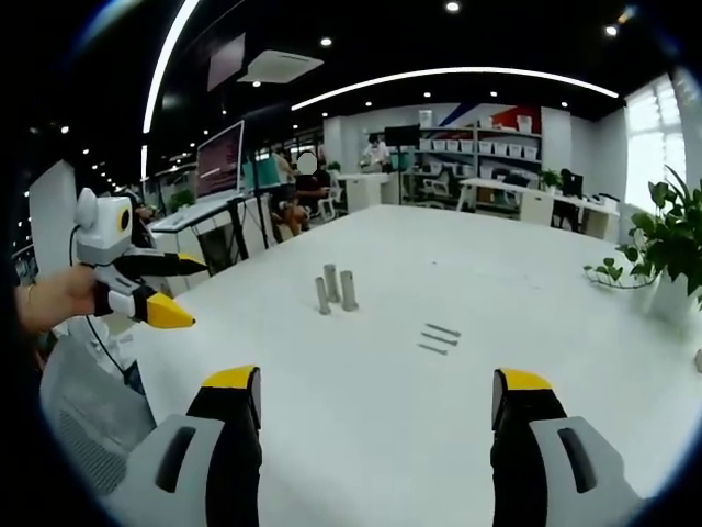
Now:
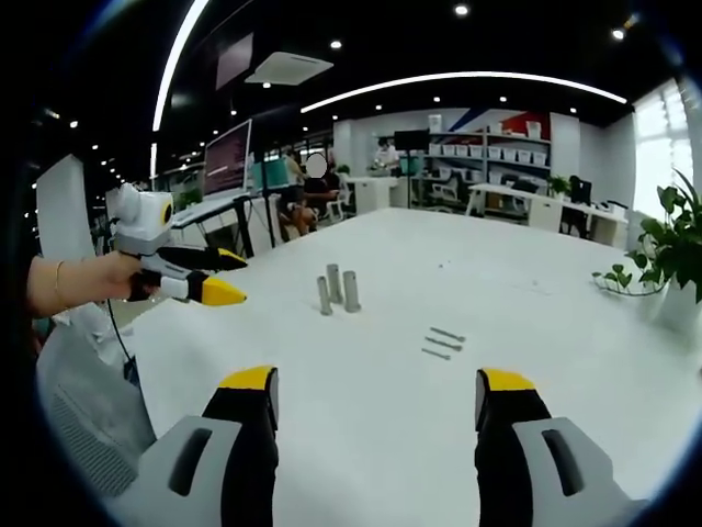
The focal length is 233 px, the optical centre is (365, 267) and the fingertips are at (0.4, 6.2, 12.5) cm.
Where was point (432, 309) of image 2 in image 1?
[426, 304]
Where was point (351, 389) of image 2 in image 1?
[351, 385]
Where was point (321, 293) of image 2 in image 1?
[320, 293]
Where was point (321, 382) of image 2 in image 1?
[322, 380]
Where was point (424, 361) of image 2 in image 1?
[420, 356]
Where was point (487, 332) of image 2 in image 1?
[482, 325]
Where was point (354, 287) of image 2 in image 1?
[351, 286]
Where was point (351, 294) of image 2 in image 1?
[348, 293]
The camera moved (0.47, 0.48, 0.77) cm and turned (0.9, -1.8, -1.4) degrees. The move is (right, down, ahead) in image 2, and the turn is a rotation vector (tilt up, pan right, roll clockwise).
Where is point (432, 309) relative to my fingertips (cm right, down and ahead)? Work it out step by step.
In image 1: (426, 304)
Lens distortion: small
Corrected for the turn = (426, 304) rotated by (-0.9, 1.8, 1.4) degrees = (433, 310)
Shift in x = 433 - 432 = 1 px, too small to triangulate
Estimated depth ≈ 35.7 cm
Right of the camera ≈ 10.7 cm
Down from the camera ≈ 6.6 cm
Offset = (right, down, depth) - fingertips = (10.7, 6.6, 35.7) - (0.4, 6.2, 12.5) = (10.3, 0.4, 23.2) cm
Between the fingers? no
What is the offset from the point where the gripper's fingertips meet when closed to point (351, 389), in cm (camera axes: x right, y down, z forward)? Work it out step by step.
In image 1: (351, 385)
Lens distortion: small
Corrected for the turn = (351, 385) rotated by (-0.9, 1.8, 1.4) degrees = (355, 389)
Shift in x = 355 - 351 = 4 px, too small to triangulate
Estimated depth ≈ 22.7 cm
Right of the camera ≈ -1.6 cm
Down from the camera ≈ 13.2 cm
Offset = (right, down, depth) - fingertips = (-1.6, 13.2, 22.7) - (0.4, 6.2, 12.5) = (-2.0, 7.0, 10.2) cm
Between the fingers? no
